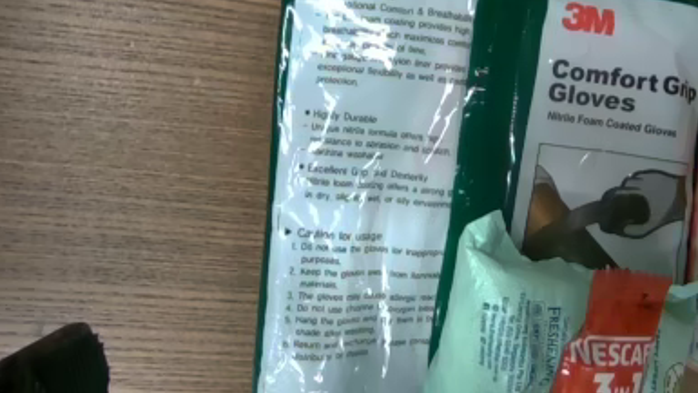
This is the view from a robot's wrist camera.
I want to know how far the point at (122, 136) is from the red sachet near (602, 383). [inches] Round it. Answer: Best guess: 6 inches.
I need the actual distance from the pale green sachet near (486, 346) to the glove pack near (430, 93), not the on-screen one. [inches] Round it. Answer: About 3 inches, straight-line.
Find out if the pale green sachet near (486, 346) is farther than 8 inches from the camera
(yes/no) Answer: No
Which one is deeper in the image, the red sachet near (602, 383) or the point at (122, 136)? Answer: That would be the point at (122, 136).
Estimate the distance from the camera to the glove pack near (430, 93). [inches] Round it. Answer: I'd estimate 6 inches.
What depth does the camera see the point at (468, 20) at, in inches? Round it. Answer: Estimated at 6 inches.
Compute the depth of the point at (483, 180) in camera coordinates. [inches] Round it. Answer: The camera is 7 inches from the point at (483, 180).
